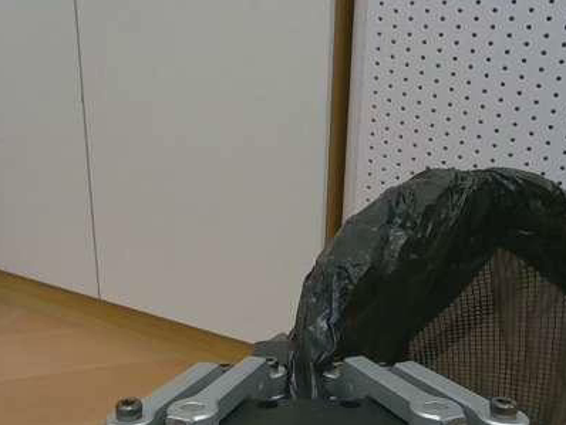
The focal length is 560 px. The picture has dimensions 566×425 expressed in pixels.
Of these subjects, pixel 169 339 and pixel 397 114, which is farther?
pixel 169 339

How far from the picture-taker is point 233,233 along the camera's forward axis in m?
0.779

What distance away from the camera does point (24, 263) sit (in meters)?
1.006

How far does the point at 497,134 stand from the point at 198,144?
0.382 m

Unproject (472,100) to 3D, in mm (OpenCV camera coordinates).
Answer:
(202, -120, 606)

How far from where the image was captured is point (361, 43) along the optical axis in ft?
2.123

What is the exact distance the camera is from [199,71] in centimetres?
74.1

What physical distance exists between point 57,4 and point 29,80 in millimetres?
136

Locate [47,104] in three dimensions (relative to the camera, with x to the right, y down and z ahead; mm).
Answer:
(-373, -171, 879)

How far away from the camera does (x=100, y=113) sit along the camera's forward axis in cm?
83.5

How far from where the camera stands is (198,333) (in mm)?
913

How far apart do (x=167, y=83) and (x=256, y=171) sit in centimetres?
17.8

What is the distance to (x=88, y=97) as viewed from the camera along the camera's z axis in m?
0.837

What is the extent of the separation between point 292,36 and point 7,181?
1.956 feet

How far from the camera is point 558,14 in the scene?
551 millimetres

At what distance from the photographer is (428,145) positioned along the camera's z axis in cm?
63.9

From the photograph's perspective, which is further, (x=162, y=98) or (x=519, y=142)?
(x=162, y=98)

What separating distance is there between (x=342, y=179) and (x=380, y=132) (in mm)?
83

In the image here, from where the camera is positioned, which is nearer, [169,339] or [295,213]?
[295,213]

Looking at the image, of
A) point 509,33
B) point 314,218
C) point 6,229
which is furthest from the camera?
point 6,229

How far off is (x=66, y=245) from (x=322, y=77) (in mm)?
542

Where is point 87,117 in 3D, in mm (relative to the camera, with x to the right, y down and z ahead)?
(-299, -145, 849)

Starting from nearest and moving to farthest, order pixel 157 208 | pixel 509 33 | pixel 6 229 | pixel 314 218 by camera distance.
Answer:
pixel 509 33 < pixel 314 218 < pixel 157 208 < pixel 6 229
